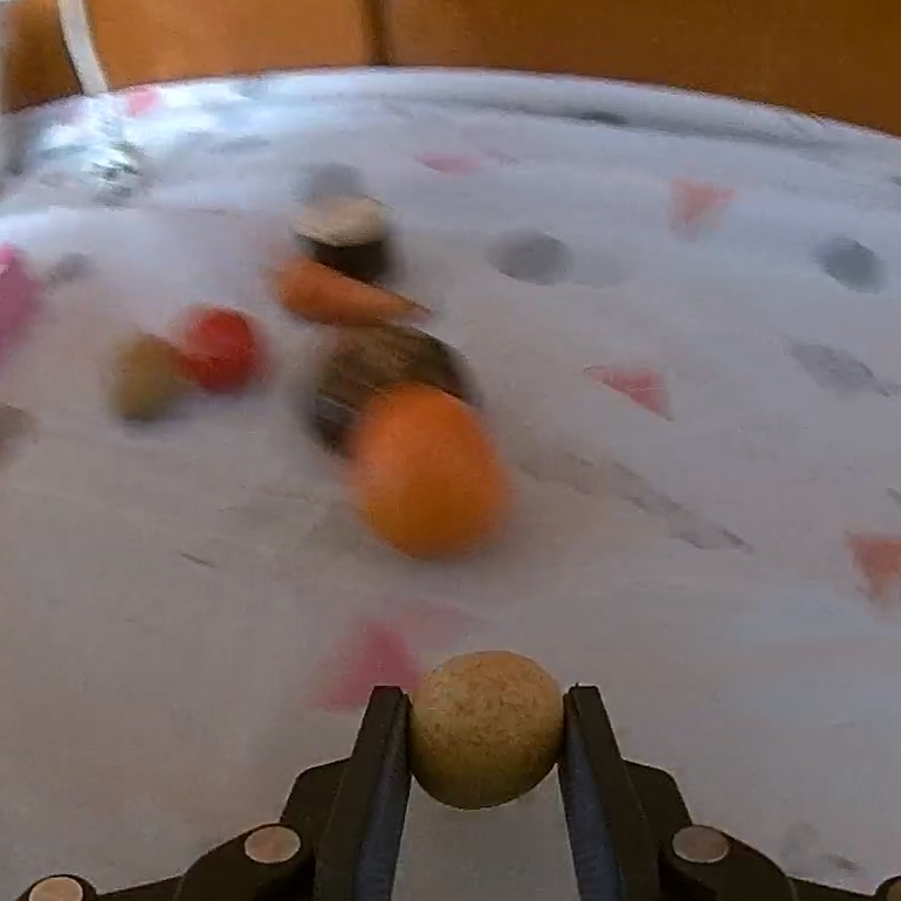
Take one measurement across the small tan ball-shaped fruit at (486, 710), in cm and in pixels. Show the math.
True span ~ 2.6 cm
Endpoints: (486, 651), (486, 809)
Apparent span = 809 - 651 = 158 px
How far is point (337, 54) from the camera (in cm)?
40.1
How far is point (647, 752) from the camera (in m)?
0.146
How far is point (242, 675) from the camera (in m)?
0.159
